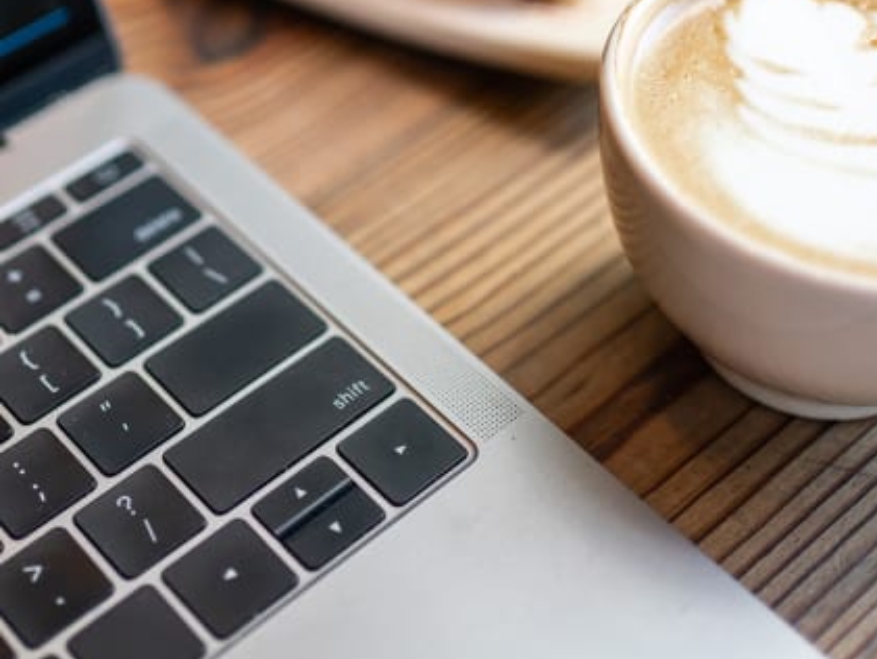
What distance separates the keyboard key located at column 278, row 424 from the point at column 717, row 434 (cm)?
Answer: That's roughly 8.1 cm.
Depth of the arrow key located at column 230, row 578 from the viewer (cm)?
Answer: I'd estimate 39.4 cm.
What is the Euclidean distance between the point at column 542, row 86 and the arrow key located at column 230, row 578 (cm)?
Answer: 15.8 cm
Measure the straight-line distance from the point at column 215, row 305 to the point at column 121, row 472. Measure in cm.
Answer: About 4.1 cm, straight-line.
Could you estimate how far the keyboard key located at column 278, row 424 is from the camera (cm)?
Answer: It's roughly 41.6 cm from the lens.
